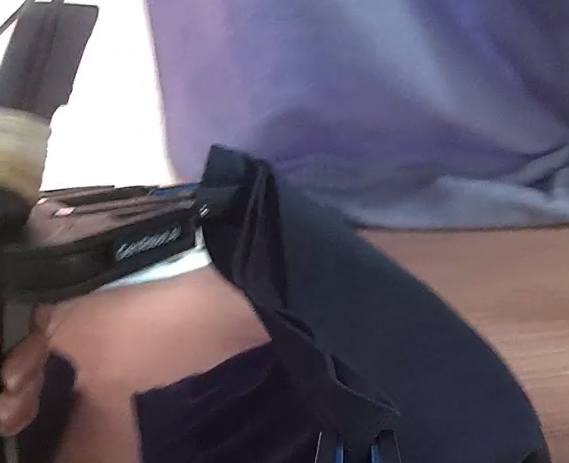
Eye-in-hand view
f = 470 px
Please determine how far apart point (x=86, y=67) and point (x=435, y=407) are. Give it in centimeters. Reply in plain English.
About 43.9 cm apart.
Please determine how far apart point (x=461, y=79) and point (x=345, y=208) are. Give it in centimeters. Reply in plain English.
About 16.7 cm apart.
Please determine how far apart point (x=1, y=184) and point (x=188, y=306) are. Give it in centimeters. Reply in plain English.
About 29.3 cm apart.
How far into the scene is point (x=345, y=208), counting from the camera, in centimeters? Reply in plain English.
Around 45.3 cm.
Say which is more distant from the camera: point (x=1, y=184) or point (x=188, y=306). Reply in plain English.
Point (x=188, y=306), it's more distant.
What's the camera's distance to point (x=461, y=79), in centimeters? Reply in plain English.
The camera is 36.8 cm from point (x=461, y=79).
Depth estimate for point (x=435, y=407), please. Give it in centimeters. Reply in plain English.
Maybe 14.4 cm.
